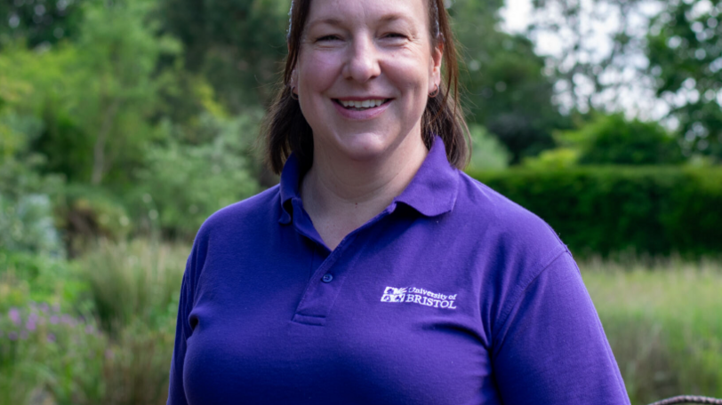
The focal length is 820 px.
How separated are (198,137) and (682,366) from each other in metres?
18.6

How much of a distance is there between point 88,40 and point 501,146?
52.2 feet

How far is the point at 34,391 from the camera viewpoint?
4.49m

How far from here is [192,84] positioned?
2376cm

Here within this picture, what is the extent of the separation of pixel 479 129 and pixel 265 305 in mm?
26825

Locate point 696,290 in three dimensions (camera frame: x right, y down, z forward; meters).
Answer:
(3.64, 0.96, 8.85)

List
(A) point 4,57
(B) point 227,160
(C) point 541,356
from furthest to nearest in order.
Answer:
(A) point 4,57 → (B) point 227,160 → (C) point 541,356

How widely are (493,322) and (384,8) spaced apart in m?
0.66

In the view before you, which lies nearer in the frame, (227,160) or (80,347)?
(80,347)

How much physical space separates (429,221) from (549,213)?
47.2 ft

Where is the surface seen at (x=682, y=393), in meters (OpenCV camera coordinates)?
(2.12, 1.26, 5.40)

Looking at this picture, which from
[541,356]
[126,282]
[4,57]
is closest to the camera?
[541,356]

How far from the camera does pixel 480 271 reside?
5.08ft

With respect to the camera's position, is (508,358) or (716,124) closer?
(508,358)

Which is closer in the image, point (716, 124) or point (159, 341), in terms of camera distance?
point (159, 341)

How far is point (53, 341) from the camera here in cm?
551

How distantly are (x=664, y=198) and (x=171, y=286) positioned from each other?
33.9 feet

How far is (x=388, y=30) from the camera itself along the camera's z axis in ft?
5.49

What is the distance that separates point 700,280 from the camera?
397 inches

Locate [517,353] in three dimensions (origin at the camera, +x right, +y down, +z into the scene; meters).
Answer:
(0.28, 0.27, 1.48)

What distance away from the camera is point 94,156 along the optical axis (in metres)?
21.8

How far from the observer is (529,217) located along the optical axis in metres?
1.62

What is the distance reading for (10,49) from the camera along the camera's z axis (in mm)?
28304
